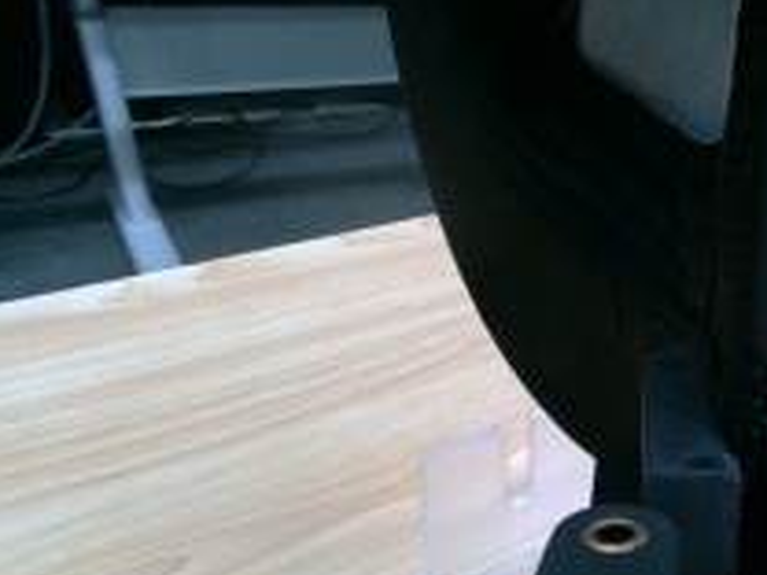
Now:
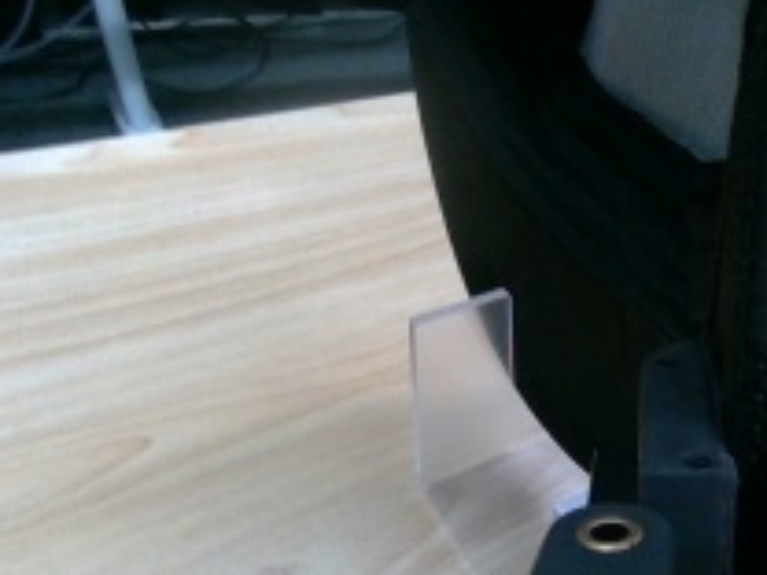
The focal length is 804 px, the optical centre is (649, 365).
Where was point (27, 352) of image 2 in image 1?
[76, 480]
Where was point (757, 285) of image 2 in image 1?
on the gripper
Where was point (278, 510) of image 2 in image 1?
out of view
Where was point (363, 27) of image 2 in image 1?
[354, 121]
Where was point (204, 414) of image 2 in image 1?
[234, 533]
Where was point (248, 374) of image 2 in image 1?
[272, 494]
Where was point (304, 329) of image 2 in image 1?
[319, 450]
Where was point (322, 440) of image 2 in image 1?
[339, 553]
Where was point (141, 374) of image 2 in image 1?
[177, 497]
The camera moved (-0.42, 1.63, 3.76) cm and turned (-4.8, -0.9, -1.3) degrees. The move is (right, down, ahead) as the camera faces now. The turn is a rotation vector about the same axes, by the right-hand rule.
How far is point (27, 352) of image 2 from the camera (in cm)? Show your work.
In image 1: (76, 480)
Lens distortion: too large to triangulate
Estimated depth ≈ 25.1 cm
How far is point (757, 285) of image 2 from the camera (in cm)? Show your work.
In image 1: it moves with the camera, so can't triangulate
Estimated depth ≈ 8.1 cm
